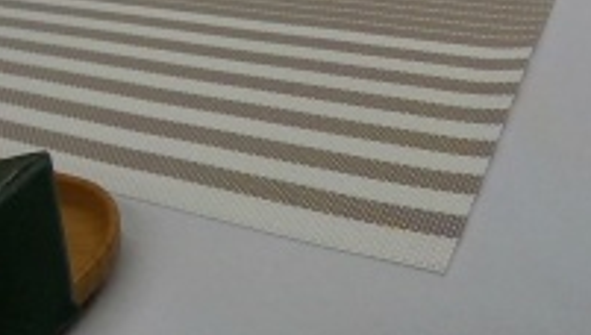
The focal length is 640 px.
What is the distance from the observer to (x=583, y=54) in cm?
28.6

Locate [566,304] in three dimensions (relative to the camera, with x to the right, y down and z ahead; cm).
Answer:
(7.4, 3.8, 17.0)

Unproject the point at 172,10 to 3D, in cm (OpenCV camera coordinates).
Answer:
(-7.1, -9.1, 37.8)

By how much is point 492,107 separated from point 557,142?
0.033m

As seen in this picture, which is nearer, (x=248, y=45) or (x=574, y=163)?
(x=574, y=163)

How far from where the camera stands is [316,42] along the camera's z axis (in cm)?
32.4

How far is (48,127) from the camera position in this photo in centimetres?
27.9

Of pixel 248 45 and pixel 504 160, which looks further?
pixel 248 45

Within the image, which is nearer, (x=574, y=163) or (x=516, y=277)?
(x=516, y=277)

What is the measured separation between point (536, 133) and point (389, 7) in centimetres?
14.3

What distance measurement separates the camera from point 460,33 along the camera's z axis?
0.316 m

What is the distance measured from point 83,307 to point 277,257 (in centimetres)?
5.9

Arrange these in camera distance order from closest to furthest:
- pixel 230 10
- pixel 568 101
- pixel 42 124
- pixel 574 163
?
pixel 574 163
pixel 568 101
pixel 42 124
pixel 230 10

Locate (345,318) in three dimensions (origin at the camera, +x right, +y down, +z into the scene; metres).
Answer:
(0.014, 0.042, 0.176)

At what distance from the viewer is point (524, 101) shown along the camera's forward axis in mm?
259

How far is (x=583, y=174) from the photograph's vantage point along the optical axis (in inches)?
8.46

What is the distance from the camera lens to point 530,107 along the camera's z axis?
25.4 cm

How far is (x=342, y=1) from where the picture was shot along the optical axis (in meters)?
0.364

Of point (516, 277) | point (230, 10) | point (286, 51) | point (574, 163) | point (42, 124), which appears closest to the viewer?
point (516, 277)

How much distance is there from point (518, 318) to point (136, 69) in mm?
221

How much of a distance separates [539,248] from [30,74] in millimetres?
254

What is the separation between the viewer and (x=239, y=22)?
0.353 meters
